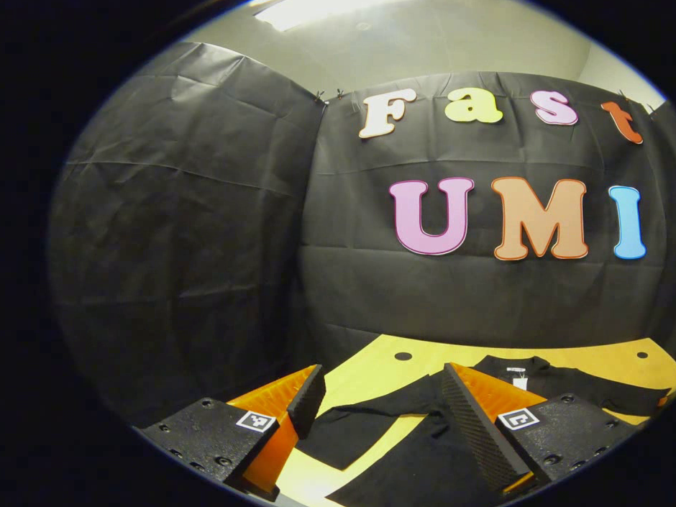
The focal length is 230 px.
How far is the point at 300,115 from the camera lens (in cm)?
94.0

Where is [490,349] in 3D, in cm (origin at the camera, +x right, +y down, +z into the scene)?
(45.4, 34.6, 52.9)

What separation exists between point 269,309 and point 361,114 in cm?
106.7

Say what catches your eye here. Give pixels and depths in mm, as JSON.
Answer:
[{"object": "black garment", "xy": [428, 427], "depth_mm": 256}, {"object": "yellow wooden counter", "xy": [370, 363], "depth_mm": 535}]

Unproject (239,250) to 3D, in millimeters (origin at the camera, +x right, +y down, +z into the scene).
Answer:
(-339, -12, 732)

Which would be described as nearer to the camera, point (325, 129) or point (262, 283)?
point (262, 283)

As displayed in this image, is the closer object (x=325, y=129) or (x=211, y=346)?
(x=211, y=346)

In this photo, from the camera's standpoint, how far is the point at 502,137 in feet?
1.771

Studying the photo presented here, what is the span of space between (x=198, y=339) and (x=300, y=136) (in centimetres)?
102.6

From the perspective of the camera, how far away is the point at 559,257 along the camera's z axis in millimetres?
448

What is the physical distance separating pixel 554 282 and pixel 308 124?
1317mm

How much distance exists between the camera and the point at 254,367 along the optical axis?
71.3 cm

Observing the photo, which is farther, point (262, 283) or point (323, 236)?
point (323, 236)

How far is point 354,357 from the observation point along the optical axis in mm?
574

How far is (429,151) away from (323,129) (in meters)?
0.616

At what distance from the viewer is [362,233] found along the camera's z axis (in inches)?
33.82

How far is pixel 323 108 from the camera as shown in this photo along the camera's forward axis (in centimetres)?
107.6

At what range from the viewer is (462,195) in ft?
2.109
